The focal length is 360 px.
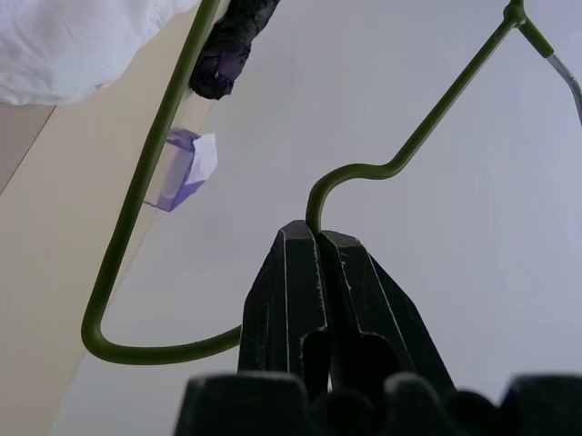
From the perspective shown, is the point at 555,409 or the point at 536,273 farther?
the point at 536,273

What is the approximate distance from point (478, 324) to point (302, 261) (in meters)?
0.617

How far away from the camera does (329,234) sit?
8.5cm

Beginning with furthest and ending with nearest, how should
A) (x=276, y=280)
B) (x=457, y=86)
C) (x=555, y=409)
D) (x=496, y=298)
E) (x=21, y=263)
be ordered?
1. (x=496, y=298)
2. (x=21, y=263)
3. (x=457, y=86)
4. (x=276, y=280)
5. (x=555, y=409)

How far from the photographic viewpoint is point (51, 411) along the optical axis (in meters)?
0.514

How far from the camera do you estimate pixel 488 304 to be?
0.587 meters

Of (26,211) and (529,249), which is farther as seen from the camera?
(529,249)

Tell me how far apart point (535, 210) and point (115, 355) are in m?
0.725

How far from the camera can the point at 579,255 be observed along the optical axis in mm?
616

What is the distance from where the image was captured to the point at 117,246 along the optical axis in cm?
9.0

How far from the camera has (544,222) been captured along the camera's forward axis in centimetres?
62.2

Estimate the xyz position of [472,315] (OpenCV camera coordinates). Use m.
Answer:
(0.304, 0.161, 0.581)

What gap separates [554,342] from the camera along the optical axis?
0.586 metres

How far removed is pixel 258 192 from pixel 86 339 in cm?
55.6

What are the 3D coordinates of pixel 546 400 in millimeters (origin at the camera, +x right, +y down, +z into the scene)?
(34, 24, 46)

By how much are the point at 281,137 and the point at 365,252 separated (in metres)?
0.605

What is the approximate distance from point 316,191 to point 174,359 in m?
0.059

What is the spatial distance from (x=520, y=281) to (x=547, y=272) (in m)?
0.054

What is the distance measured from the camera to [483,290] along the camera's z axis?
590 millimetres

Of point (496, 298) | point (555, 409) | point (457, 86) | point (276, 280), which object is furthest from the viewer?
point (496, 298)

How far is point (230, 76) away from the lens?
0.470 m

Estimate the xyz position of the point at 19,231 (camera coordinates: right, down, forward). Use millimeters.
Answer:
(-228, 12, 304)

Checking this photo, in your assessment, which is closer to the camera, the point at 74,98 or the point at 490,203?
the point at 74,98
